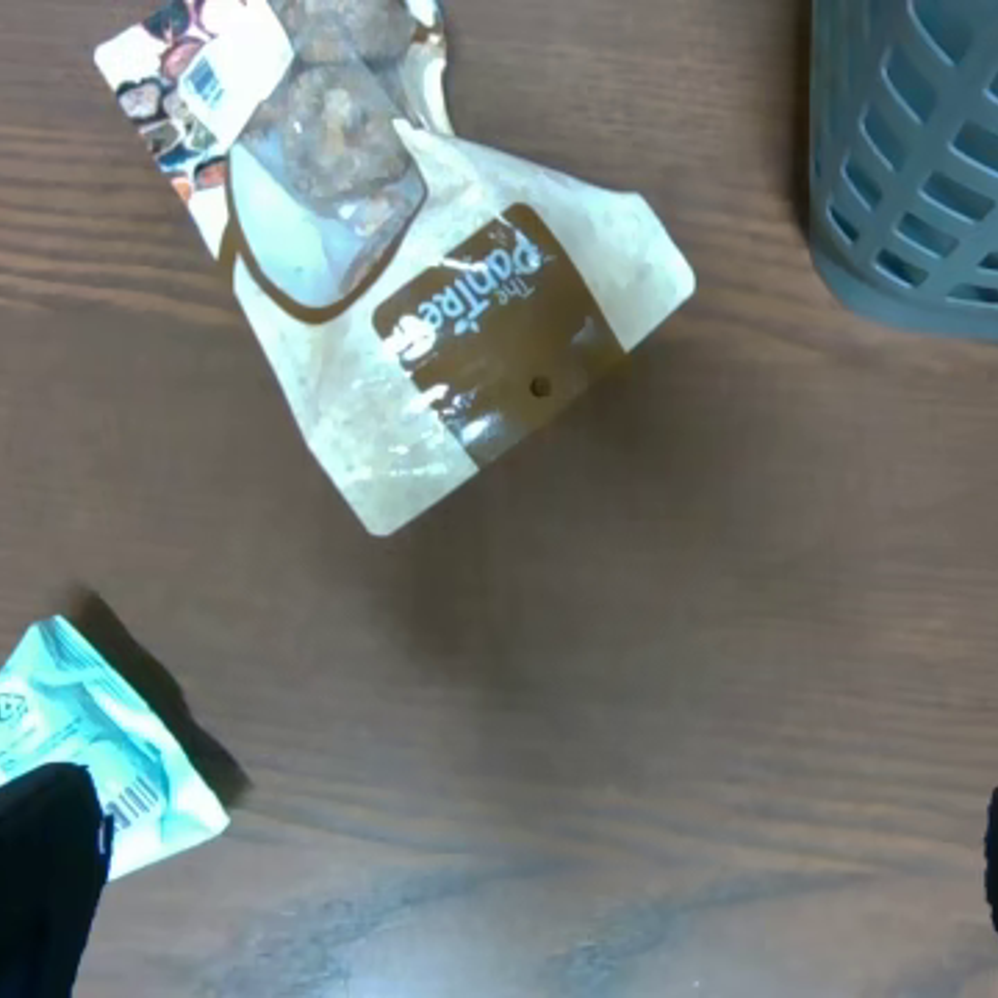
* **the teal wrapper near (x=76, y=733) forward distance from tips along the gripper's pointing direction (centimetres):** 13.5
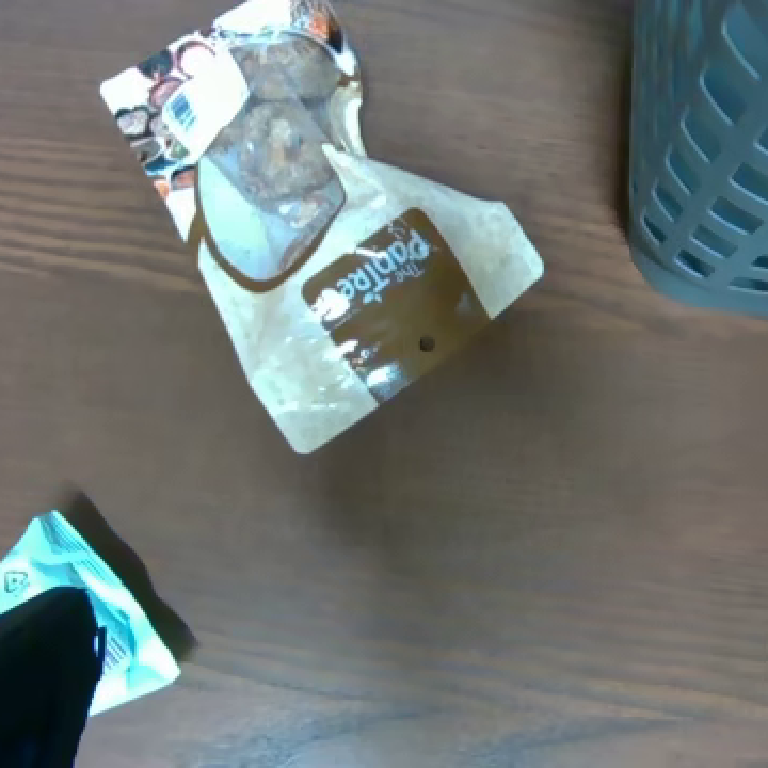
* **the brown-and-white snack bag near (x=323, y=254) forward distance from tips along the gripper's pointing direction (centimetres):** 24.2
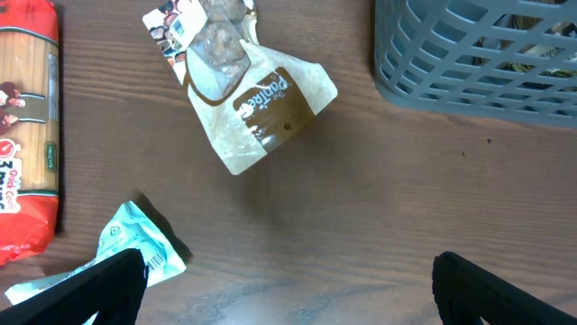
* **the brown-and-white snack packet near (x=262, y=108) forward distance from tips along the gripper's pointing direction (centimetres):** 23.0
